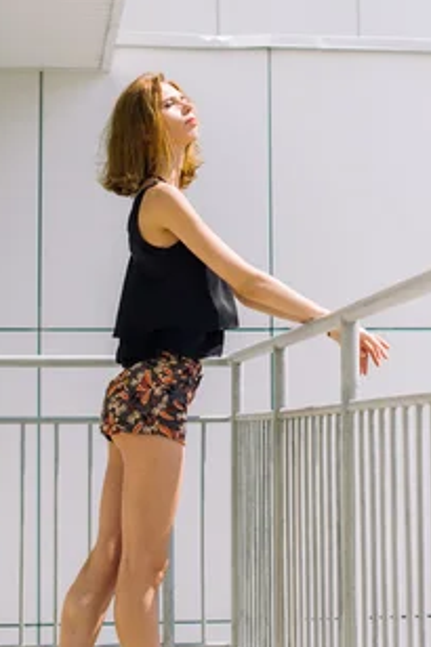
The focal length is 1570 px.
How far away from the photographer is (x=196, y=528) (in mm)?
8998

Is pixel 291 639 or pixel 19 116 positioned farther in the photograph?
pixel 19 116

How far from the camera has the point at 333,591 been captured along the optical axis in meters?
4.14

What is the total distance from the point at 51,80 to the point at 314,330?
16.9 ft

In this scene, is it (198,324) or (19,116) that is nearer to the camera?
(198,324)

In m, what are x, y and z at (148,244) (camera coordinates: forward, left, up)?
(4.20, 0.18, 0.21)

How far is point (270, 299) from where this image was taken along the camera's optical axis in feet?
13.1

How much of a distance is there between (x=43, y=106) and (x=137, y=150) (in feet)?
15.7

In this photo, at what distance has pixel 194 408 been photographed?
360 inches

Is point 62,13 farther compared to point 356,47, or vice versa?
point 356,47

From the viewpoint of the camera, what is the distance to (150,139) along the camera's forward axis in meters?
4.25

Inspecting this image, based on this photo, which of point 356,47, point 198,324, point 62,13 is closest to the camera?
point 198,324

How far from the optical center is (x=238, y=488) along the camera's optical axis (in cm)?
614

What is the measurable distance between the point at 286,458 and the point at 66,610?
33.5 inches

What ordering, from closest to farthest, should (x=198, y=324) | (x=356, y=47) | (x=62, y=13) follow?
1. (x=198, y=324)
2. (x=62, y=13)
3. (x=356, y=47)

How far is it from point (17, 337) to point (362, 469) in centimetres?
545

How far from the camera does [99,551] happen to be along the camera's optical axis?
174 inches

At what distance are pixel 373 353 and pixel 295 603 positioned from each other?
3.65 feet

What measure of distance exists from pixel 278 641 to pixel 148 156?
5.27 feet

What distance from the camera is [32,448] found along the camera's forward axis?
878 cm

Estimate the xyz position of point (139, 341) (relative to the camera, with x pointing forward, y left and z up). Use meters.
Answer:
(4.28, 0.20, -0.05)

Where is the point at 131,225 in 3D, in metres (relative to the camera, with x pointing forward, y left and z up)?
(4.22, 0.23, 0.26)

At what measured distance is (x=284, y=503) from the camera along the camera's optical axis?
191 inches
